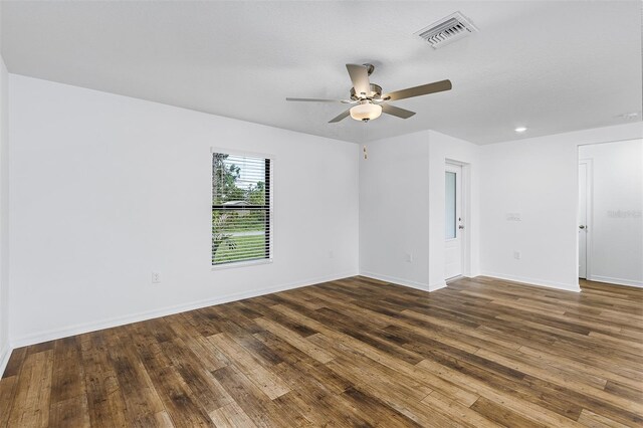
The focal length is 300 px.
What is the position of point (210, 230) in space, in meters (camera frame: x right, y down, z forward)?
(-1.50, 0.22, 4.09)

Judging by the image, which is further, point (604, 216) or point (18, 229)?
point (604, 216)

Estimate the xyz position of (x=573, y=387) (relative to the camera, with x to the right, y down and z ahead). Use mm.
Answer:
(1851, 1274, 2230)

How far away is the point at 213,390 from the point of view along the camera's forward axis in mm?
2201

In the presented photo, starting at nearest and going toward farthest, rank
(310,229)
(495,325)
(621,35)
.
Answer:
1. (621,35)
2. (495,325)
3. (310,229)

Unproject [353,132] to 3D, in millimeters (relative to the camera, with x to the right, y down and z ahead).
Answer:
(528, -1367, 5062)

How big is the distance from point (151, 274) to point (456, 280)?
486 centimetres

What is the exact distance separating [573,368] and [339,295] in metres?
2.76

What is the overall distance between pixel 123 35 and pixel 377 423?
3.17 metres

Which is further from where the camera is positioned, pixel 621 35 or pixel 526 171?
pixel 526 171

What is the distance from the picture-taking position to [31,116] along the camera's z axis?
9.66 feet

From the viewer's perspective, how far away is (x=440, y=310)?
12.8 ft

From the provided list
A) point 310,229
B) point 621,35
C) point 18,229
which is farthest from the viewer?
point 310,229

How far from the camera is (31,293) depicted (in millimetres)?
2939

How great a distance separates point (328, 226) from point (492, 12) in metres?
3.99

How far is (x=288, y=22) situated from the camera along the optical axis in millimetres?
2049

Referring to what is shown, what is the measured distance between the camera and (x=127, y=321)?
343 cm

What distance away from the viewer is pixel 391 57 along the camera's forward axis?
2506mm

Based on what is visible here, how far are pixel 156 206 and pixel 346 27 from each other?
291 cm

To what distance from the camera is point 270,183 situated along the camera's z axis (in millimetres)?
4727

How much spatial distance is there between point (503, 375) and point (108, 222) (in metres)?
4.07

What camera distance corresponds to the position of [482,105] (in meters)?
3.65
